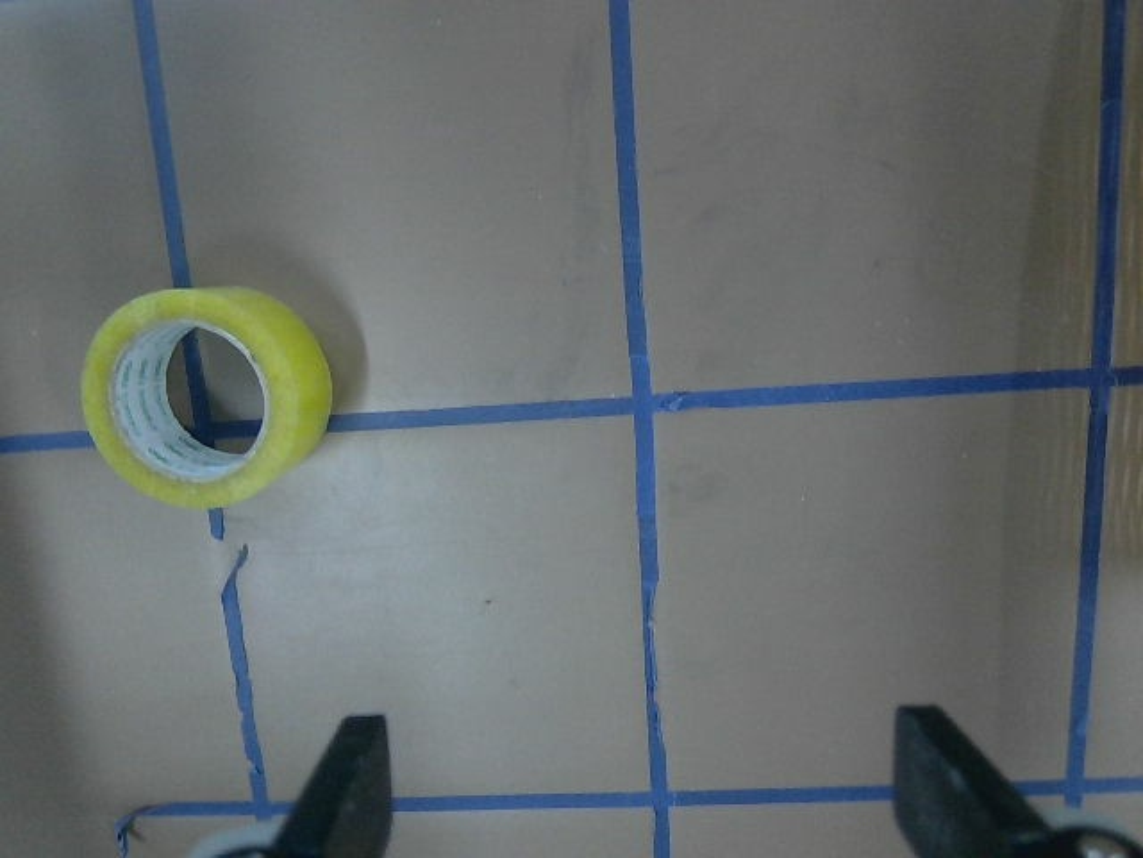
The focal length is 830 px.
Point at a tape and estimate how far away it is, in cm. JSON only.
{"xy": [136, 429], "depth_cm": 42.6}
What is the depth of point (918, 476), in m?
0.45
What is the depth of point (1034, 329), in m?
0.43
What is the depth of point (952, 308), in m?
0.43
